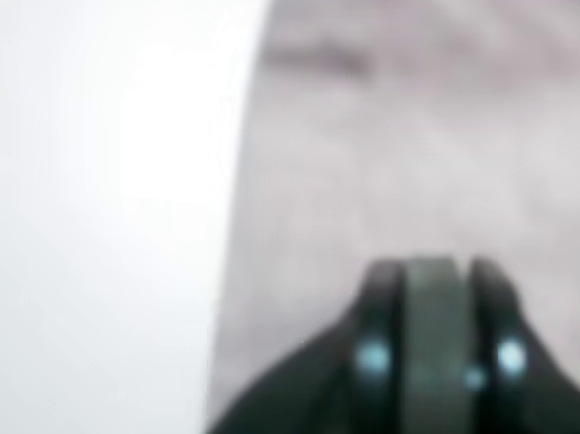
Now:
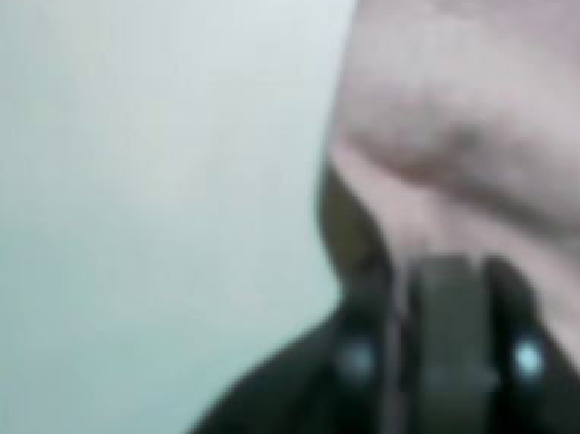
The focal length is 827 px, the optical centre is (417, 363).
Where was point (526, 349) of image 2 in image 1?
on the gripper
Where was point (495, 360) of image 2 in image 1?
on the gripper
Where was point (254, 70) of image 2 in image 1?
out of view
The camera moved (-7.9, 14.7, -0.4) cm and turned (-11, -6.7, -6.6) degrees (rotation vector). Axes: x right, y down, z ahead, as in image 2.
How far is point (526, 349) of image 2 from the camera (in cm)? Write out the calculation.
Match in image 1: it moves with the camera, so can't triangulate
Depth by eye ≈ 9.7 cm
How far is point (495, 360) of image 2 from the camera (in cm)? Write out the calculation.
Match in image 1: it moves with the camera, so can't triangulate
Depth by eye ≈ 9.8 cm
